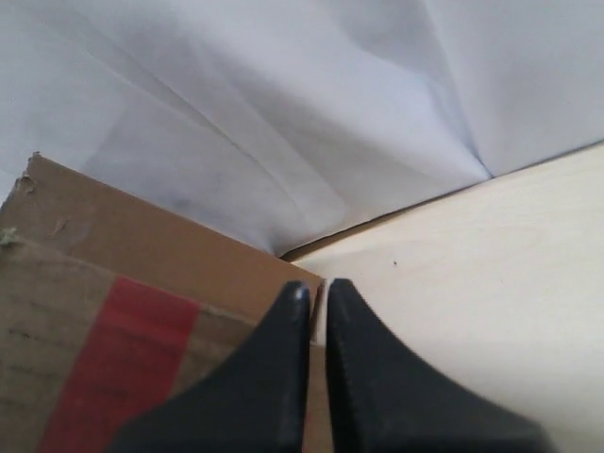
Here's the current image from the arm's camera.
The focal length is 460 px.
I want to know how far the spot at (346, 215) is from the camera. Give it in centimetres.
30.6 centimetres
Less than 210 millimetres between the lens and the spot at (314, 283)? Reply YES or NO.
NO
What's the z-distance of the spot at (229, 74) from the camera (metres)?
0.215 metres
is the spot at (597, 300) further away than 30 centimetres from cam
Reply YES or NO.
NO
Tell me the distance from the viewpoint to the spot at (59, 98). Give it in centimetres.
26.3 centimetres
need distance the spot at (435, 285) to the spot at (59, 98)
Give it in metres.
0.229 metres
